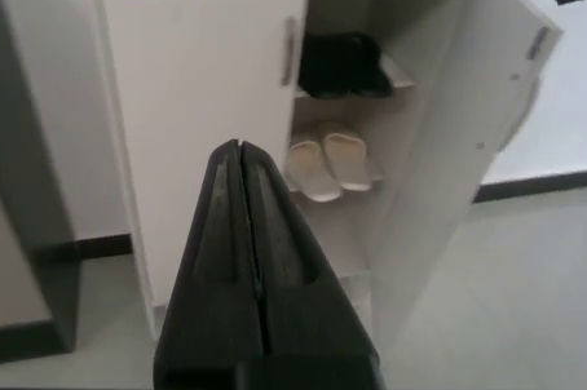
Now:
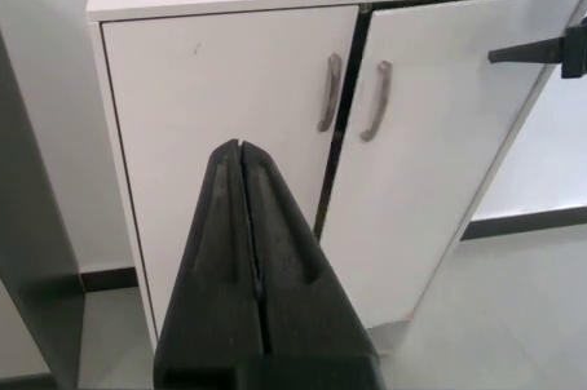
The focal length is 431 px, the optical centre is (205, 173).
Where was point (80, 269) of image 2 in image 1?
[77, 236]
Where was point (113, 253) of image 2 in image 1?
[108, 221]
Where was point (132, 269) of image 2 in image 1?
[127, 236]
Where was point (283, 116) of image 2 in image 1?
[252, 72]
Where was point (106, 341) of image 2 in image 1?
[101, 302]
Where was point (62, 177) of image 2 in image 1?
[60, 147]
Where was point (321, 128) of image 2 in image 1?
[282, 83]
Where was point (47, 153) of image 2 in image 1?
[46, 123]
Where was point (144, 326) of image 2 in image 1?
[136, 288]
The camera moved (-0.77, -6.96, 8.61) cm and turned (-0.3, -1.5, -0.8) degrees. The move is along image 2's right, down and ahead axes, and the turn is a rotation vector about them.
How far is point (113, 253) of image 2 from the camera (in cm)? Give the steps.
In image 1: (108, 221)
Lens distortion: small
With the camera's turn undone = (108, 221) rotated by (0.3, 1.5, 0.8) degrees = (119, 217)
Parallax in y = 217 - 253 = -36 px
Pixels from centre = 217 - 173 = 44 px
Depth = (focal length * move down - pixels from centre * move ahead) / parallax = (431 * (-6.96) - 44 * 8.61) / (-36) = (-2999.76 - 378.84) / (-36) = -3378.6 / (-36) = 93.8 cm
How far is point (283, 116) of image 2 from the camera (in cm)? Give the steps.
In image 1: (252, 72)
Lens distortion: small
With the camera's turn undone = (252, 72) rotated by (0.3, 1.5, 0.8) degrees = (265, 70)
Parallax in y = 70 - 116 = -46 px
Pixels from centre = 70 - 173 = -103 px
Depth = (focal length * move down - pixels from centre * move ahead) / parallax = (431 * (-6.96) - (-103) * 8.61) / (-46) = (-2999.76 - (-886.83)) / (-46) = -2112.93 / (-46) = 45.9 cm
